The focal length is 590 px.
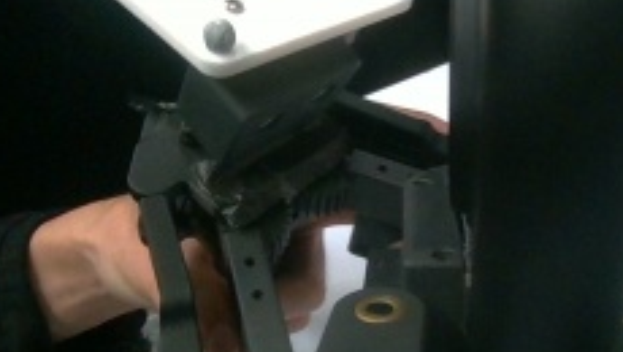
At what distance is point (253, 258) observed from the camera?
158 millimetres

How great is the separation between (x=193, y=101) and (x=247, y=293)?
0.053 metres

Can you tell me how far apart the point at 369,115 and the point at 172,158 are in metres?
0.066

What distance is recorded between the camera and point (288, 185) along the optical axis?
0.600 ft

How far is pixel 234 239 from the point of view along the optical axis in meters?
0.161

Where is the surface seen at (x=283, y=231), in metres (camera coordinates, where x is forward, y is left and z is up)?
(0.186, 0.008, -0.017)

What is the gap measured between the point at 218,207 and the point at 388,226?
2.37 inches

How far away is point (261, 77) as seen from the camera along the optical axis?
161 millimetres

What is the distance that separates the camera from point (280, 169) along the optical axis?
7.25 inches

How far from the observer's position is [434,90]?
1.564ft

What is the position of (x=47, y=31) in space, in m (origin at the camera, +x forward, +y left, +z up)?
(0.831, 0.337, 0.188)

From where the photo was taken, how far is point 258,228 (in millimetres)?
167

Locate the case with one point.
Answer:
[572,134]

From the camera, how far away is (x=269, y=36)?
0.146 metres
